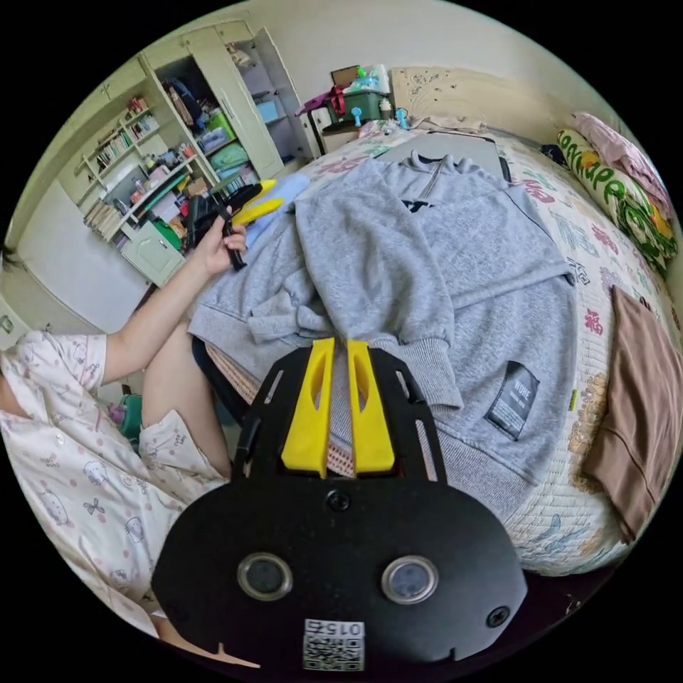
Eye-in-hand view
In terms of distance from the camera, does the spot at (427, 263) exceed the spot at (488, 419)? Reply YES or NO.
YES
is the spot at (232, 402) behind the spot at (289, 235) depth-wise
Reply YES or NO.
NO
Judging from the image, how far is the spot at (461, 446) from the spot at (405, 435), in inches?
5.8
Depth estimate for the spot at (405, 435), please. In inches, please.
2.6
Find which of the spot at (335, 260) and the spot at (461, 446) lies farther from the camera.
spot at (335, 260)
